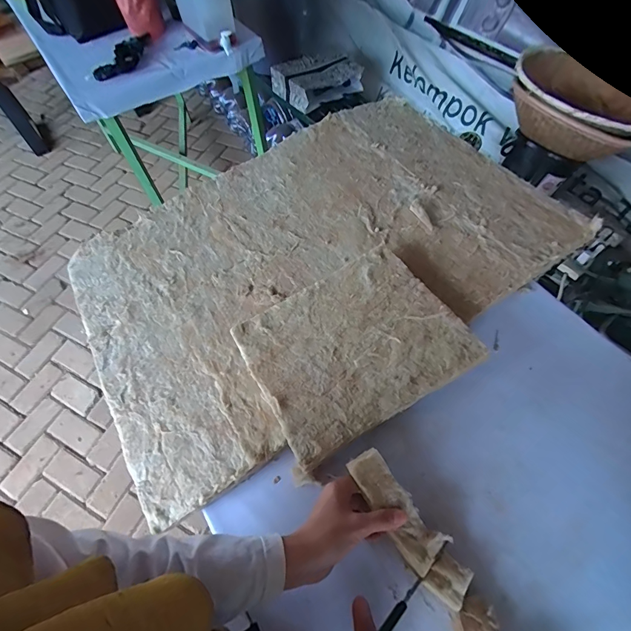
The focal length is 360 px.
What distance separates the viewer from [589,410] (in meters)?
0.49

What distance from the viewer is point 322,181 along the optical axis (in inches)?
28.11

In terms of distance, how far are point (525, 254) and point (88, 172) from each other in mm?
2326

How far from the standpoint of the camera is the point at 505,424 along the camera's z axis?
487mm

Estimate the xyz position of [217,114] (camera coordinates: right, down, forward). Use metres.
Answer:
(-0.648, -1.333, 2.399)

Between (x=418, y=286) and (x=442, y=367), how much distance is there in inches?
5.12

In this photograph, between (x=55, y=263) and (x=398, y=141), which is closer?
(x=398, y=141)

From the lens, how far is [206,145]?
7.972ft

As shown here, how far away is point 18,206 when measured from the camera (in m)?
1.78

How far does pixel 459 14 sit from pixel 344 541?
1926 mm

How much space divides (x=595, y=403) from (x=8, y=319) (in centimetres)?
193.2

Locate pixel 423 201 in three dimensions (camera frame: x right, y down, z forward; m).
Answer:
(0.194, -0.204, 0.652)

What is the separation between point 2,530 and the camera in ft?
0.78

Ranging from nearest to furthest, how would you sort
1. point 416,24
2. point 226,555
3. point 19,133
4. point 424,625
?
point 226,555 → point 424,625 → point 416,24 → point 19,133

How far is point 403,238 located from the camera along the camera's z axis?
2.037 feet

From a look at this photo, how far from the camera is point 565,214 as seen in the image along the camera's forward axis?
0.64 metres

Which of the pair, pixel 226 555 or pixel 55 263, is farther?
pixel 55 263

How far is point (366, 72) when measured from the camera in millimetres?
1866

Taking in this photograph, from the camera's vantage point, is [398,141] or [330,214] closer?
[330,214]

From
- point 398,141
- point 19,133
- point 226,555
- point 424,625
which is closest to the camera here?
point 226,555

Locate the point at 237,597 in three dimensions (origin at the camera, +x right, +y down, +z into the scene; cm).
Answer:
(-7.0, 25.2, 32.4)

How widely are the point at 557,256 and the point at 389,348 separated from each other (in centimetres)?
32.9

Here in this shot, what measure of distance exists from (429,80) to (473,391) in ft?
5.27
